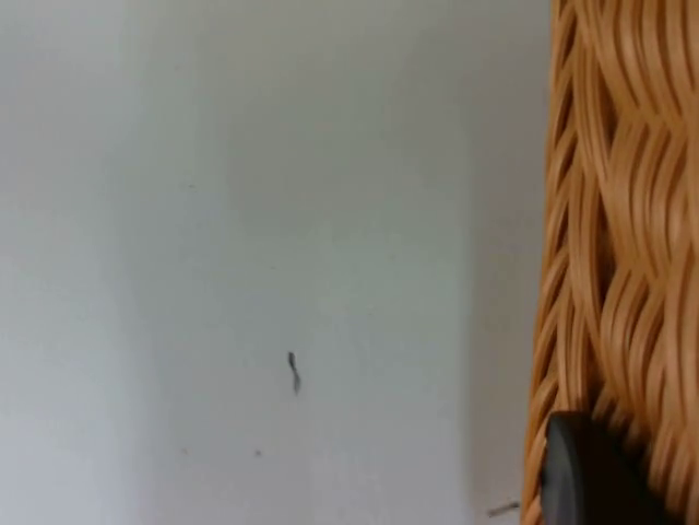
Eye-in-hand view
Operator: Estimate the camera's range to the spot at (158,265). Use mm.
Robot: Roughly 175 millimetres from the viewpoint.
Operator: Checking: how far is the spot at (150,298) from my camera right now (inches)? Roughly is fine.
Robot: 7 inches.
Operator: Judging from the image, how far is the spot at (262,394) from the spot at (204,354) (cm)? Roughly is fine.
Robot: Around 2 centimetres.
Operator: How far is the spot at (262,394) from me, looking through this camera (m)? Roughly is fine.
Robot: Depth: 0.19 metres.
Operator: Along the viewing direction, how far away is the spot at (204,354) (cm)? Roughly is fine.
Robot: Close to 19 centimetres.
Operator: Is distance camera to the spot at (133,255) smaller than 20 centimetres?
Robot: Yep.
